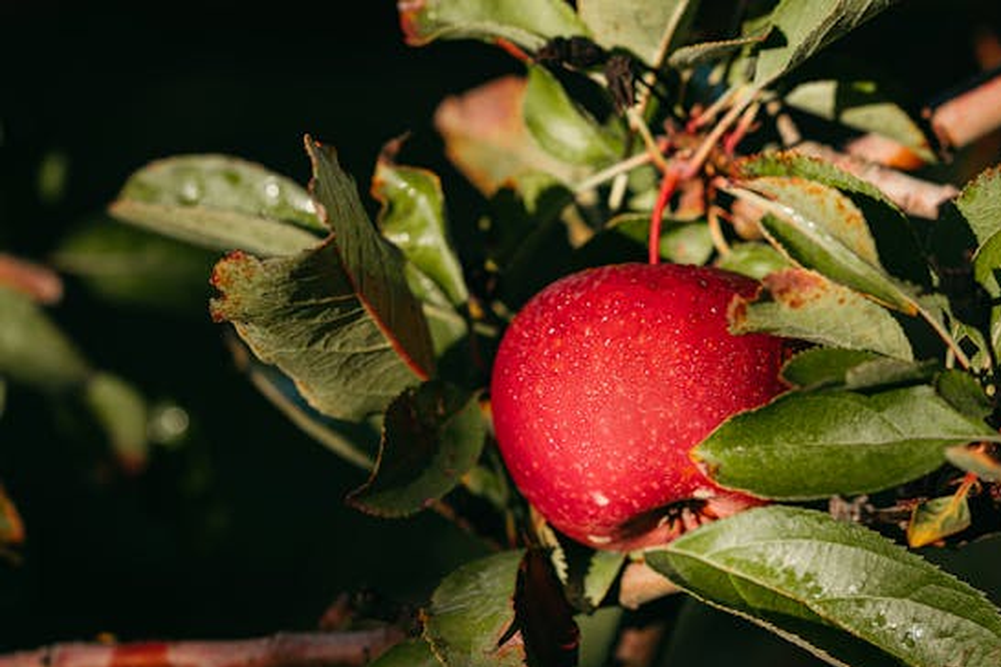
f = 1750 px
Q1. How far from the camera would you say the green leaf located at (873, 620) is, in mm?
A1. 374 millimeters

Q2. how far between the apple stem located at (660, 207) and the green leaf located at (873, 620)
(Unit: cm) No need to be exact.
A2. 12 centimeters

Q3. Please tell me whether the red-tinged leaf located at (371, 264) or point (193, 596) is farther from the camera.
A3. Point (193, 596)

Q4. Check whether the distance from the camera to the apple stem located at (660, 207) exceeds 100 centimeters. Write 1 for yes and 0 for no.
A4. 0

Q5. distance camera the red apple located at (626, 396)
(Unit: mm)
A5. 396 millimeters

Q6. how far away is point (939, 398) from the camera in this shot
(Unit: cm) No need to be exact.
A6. 36 centimeters

